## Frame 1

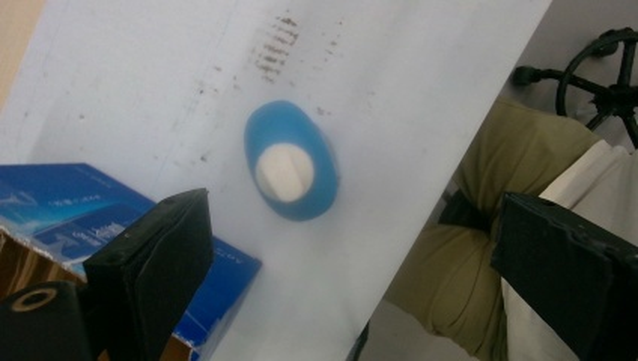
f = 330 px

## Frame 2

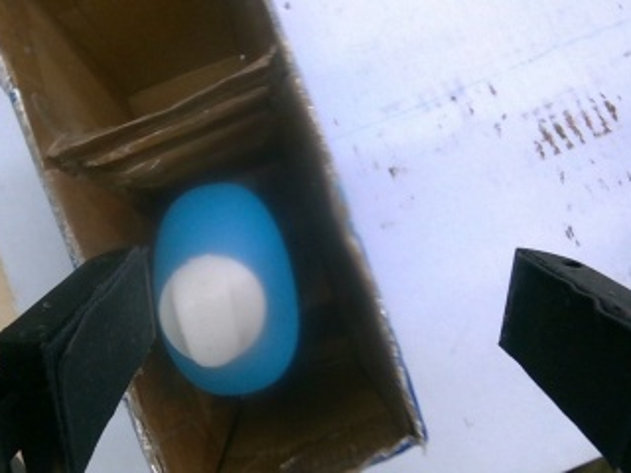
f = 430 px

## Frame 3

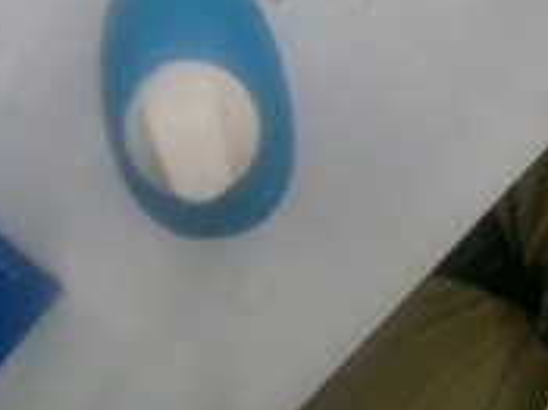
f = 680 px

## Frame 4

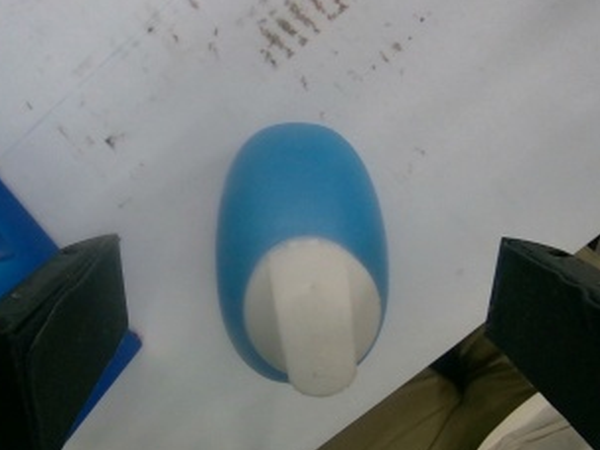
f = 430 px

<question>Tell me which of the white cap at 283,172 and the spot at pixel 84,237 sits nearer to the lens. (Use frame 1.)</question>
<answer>The white cap at 283,172</answer>
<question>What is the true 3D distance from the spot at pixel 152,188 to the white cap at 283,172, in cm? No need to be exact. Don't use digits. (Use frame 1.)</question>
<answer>Twenty-seven centimetres</answer>
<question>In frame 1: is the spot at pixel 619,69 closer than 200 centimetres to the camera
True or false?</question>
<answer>True</answer>
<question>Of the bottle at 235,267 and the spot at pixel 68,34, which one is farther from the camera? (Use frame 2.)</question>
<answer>The spot at pixel 68,34</answer>
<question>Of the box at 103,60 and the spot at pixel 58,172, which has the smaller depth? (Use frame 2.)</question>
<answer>The spot at pixel 58,172</answer>
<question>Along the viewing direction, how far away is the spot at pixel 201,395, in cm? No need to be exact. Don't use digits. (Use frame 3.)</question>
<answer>Thirty-eight centimetres</answer>
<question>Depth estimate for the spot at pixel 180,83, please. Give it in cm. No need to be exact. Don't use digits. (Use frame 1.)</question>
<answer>Thirty-seven centimetres</answer>
